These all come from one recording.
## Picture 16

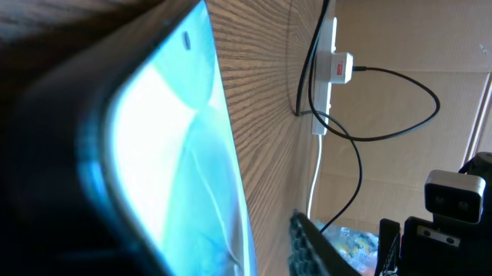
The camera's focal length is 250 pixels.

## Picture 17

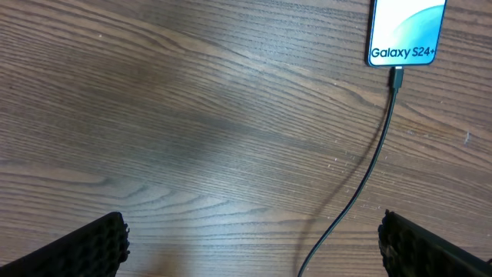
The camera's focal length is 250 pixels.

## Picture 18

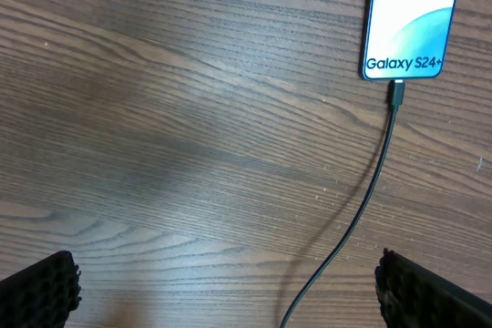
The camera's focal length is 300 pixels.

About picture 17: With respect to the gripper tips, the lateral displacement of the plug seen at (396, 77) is 0.160 m to the right.
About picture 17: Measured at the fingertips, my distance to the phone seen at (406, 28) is 0.264 m.
